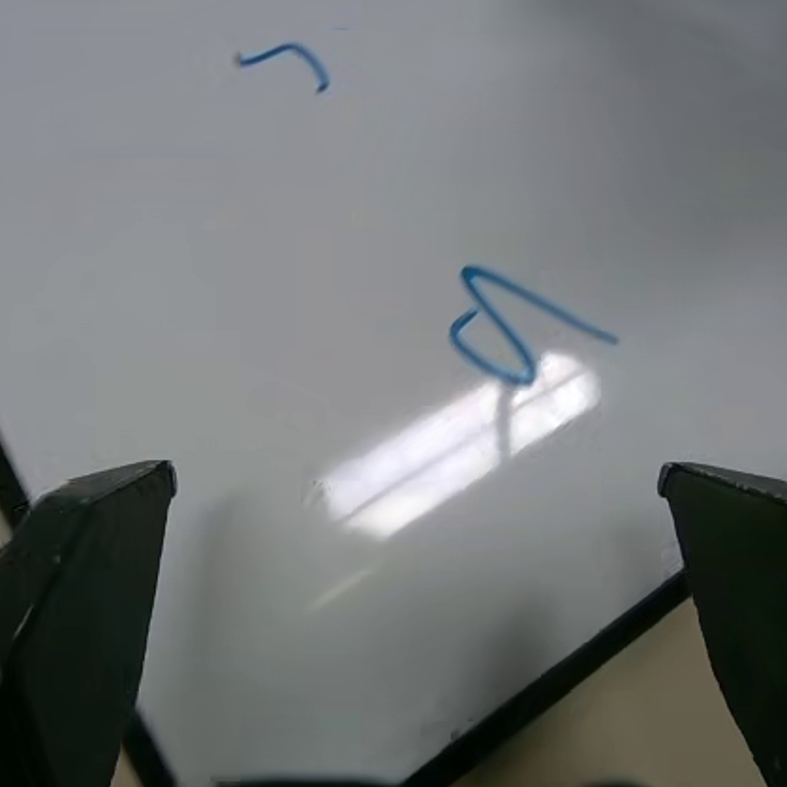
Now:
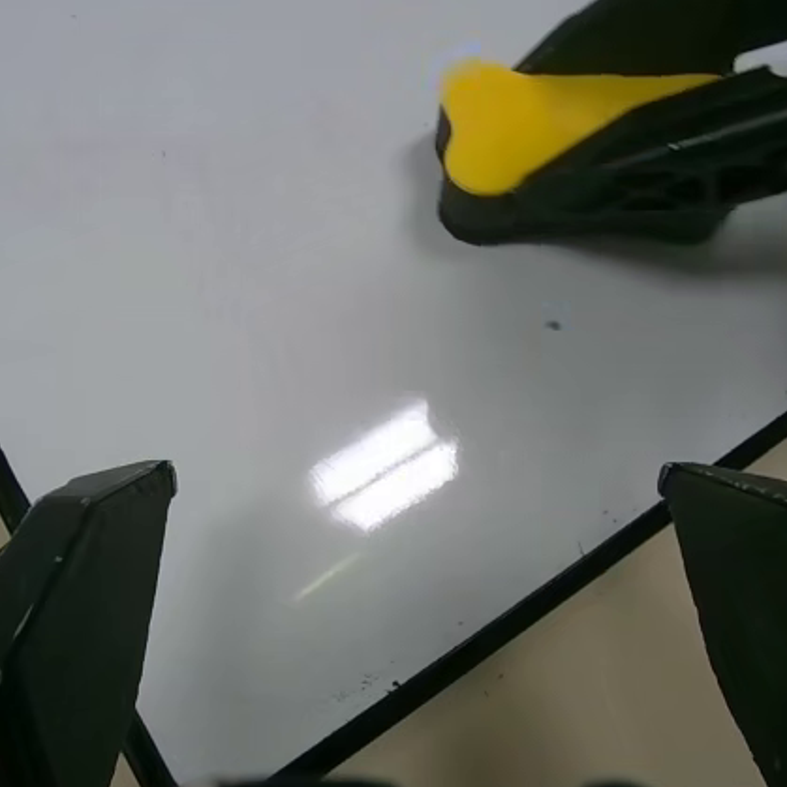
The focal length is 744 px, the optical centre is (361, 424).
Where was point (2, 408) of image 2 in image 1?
[27, 434]
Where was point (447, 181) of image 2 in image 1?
moved
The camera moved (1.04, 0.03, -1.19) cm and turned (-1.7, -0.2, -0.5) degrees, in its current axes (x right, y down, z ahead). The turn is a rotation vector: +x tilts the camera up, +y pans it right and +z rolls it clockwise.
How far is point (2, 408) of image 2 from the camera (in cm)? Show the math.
Same point in image 1: (27, 434)
Lens distortion: small
Without the rotation = (27, 434) rotated by (1.7, 0.2, 0.5) degrees = (30, 409)
Disparity in x = 30 - 2 = 28 px
Pixels from centre = 30 - 361 = -331 px
Depth = (focal length × move right - pixels from centre × move ahead) / disparity = (744 × 1.04 - (-331) × (-1.19)) / 28 = (773.76 - 393.89) / 28 = 379.87 / 28 = 13.6 cm
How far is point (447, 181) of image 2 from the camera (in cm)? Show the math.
Same point in image 1: it moved, so can't triangulate
Depth by eye ≈ 15.7 cm
